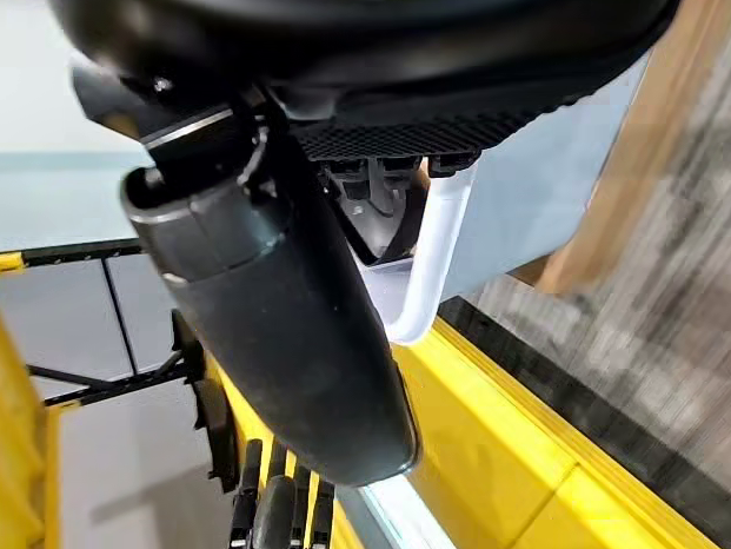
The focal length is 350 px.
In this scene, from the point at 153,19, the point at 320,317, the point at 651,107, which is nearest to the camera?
the point at 153,19

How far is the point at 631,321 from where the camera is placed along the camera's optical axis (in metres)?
0.59

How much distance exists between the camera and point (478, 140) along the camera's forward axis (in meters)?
0.07

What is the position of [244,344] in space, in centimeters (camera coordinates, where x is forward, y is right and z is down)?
(6.6, -2.3, 1.3)

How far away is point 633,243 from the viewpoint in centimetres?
58.5

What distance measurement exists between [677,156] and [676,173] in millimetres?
25

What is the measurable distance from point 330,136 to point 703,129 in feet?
2.15

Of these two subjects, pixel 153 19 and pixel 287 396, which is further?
pixel 287 396

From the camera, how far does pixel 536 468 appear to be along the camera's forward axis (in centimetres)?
54.8

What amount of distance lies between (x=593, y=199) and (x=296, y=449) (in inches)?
20.56

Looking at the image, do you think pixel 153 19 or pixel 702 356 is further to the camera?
pixel 702 356

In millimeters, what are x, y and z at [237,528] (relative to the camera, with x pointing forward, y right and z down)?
(271, -101, 198)

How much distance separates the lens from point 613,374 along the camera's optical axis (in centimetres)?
62.5

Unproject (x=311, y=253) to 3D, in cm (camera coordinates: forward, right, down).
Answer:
(6.5, -1.0, -0.4)

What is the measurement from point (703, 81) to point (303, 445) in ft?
2.21

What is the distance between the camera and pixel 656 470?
57.7 cm

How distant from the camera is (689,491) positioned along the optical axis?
538 mm

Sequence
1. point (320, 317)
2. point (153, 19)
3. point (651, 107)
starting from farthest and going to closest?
point (651, 107), point (320, 317), point (153, 19)

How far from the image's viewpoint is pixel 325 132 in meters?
0.07

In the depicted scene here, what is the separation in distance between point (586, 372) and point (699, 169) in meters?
0.37

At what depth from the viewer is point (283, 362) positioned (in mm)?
69

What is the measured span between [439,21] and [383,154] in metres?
0.04

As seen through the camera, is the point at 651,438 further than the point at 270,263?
Yes
